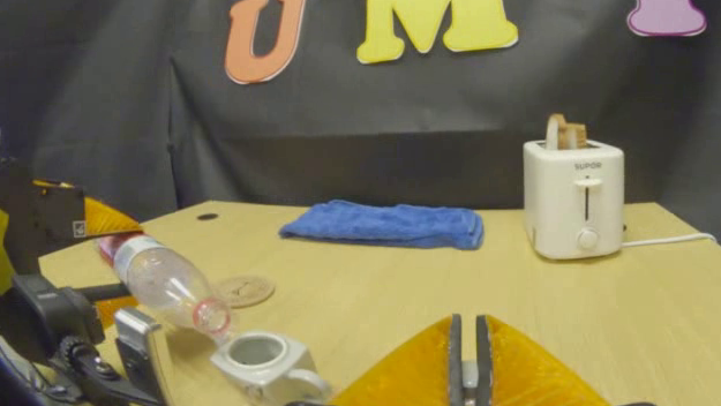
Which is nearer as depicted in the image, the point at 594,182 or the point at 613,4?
the point at 594,182

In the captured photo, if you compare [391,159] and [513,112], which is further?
[391,159]

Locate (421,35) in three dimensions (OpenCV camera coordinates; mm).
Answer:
(111, -397, 691)

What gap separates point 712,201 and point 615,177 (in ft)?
1.096

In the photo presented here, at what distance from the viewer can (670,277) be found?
1.025 ft

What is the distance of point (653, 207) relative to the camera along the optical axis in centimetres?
53.8

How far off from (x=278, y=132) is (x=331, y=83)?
0.653ft

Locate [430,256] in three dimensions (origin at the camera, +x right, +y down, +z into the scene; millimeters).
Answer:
(102, 92, 541)

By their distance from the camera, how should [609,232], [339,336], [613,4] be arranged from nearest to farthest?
[339,336] → [609,232] → [613,4]

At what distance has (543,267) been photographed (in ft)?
1.433

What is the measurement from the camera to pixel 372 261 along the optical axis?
21.57 inches

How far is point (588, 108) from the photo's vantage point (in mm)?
544

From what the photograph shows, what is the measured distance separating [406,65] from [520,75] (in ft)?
0.822

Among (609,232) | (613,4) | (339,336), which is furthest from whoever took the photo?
(613,4)

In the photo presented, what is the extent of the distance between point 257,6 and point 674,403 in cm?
124.3

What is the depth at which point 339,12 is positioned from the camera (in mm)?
792

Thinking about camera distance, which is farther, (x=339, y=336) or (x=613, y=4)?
(x=613, y=4)

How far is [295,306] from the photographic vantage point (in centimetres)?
42.9

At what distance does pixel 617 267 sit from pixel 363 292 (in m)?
0.328

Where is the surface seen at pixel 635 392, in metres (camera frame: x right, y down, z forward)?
(0.177, 0.169, 0.179)

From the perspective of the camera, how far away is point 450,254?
538 millimetres

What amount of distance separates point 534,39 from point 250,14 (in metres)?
0.825

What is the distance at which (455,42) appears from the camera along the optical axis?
2.147ft
